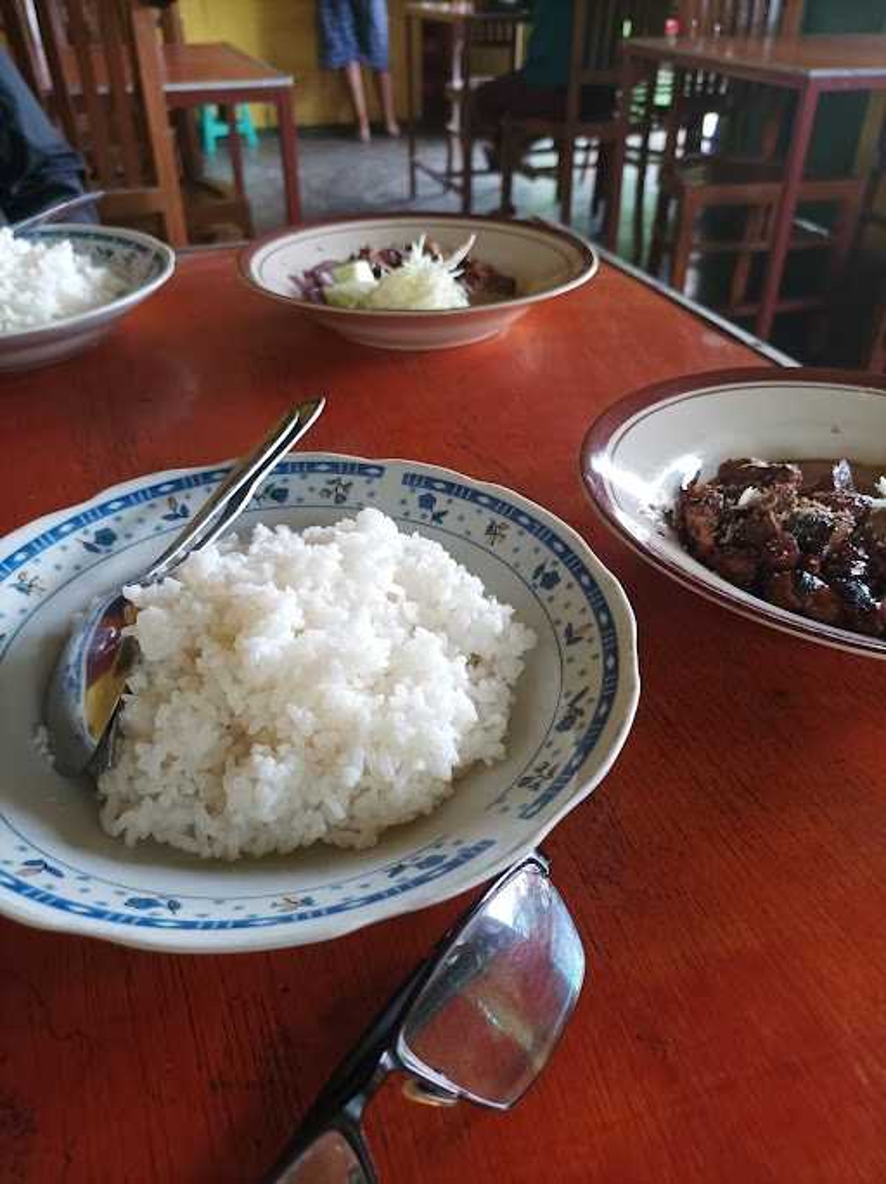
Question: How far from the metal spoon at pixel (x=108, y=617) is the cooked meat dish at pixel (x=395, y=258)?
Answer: 398 mm

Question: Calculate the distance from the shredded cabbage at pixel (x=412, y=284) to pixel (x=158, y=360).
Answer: 154 mm

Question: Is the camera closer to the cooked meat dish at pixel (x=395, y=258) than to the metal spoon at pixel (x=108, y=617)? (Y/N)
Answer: N

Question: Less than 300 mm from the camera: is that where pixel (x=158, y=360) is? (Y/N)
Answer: N

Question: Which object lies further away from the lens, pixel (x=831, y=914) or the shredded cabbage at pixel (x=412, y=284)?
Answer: the shredded cabbage at pixel (x=412, y=284)

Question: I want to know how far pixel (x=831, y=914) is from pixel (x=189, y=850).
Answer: 223 mm

